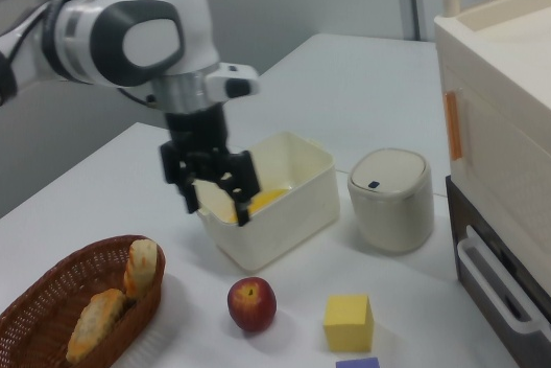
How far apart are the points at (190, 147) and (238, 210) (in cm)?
10.5
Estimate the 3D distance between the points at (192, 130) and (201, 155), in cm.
5.0
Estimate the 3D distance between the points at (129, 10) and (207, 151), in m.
0.21
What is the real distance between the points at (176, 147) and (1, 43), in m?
0.23
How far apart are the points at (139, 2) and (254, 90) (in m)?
0.17
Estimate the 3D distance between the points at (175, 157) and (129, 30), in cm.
24.4
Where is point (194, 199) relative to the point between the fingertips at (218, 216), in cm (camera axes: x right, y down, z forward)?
-3.6, -2.3, 2.1
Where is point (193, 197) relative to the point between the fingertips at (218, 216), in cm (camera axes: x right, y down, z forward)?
-3.7, -2.6, 1.8
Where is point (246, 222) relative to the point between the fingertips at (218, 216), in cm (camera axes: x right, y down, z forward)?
4.1, 0.3, -3.6
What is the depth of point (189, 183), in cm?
87.4
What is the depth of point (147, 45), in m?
0.67
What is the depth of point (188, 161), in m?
0.82
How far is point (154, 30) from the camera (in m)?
0.67
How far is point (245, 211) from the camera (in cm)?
82.1
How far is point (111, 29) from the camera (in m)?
0.64
